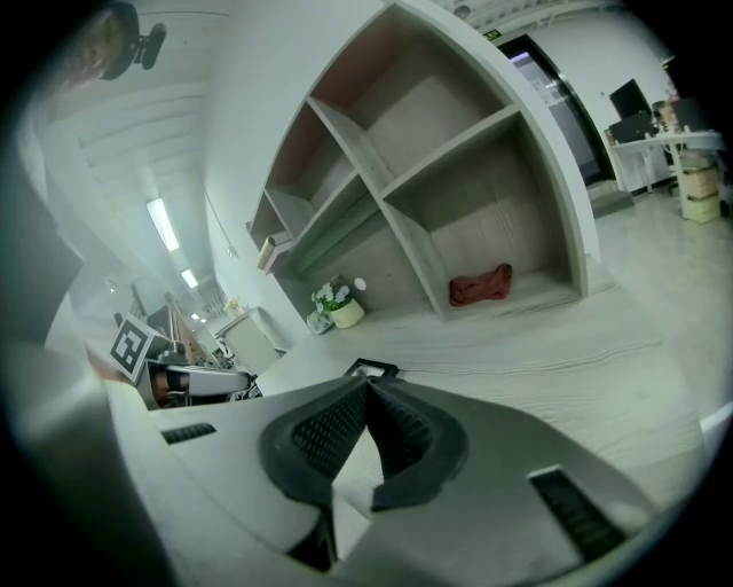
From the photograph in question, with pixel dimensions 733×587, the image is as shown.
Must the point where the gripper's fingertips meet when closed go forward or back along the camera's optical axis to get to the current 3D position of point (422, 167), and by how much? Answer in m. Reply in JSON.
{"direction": "forward", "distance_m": 0.114}

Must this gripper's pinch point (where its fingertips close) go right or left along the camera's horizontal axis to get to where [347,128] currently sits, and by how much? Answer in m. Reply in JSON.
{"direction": "left", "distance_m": 0.032}

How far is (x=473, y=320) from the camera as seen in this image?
287 millimetres

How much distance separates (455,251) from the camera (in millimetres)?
376

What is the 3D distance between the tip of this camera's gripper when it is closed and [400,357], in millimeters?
238

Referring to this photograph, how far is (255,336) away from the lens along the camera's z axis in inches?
56.30

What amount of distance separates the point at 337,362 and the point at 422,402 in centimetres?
40.8

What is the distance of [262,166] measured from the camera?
62.5 cm

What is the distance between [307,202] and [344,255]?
0.230 metres

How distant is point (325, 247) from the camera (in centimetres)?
61.2

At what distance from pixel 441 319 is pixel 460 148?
30.6 centimetres

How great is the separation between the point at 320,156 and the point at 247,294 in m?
2.010

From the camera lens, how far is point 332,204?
36.4cm

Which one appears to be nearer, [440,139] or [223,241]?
[440,139]

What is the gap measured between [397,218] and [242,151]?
100.8 cm

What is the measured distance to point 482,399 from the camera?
156 mm

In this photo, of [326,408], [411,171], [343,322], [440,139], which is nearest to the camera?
[326,408]

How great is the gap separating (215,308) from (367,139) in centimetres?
589.7

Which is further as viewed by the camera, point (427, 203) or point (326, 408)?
point (427, 203)

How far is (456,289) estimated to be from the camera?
353 millimetres

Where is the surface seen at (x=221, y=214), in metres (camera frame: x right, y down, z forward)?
(-1.343, -0.690, 1.251)

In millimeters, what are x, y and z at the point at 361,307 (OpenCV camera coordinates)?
(-19, 72, 661)

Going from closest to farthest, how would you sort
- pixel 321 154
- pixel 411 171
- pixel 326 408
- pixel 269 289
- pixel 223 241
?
1. pixel 326 408
2. pixel 411 171
3. pixel 321 154
4. pixel 269 289
5. pixel 223 241

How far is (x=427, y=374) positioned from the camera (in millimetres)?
241

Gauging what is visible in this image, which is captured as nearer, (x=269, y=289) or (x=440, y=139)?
(x=440, y=139)

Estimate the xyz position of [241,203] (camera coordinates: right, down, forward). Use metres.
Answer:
(-0.815, -0.559, 0.910)

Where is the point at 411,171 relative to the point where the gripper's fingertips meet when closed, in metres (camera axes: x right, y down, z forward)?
(0.077, -0.235, 0.125)
